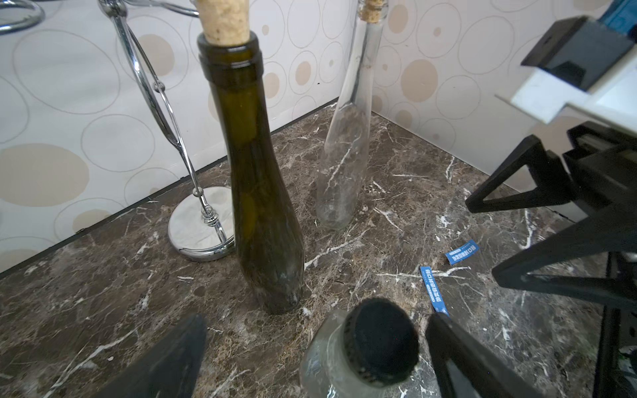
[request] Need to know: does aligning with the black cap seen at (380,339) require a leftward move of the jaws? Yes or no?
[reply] no
